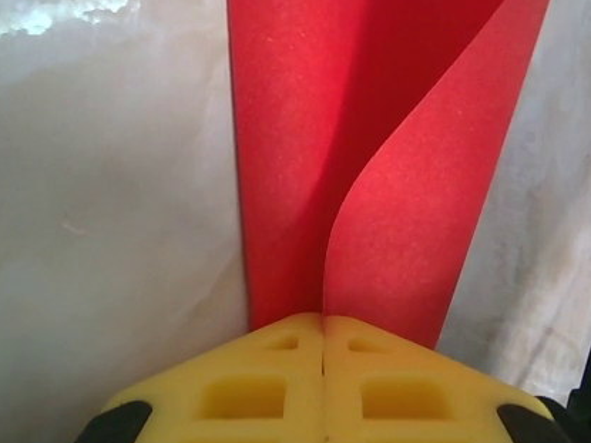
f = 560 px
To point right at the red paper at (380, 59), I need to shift 9mm right and 42mm up.
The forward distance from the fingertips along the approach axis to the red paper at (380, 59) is 23mm.
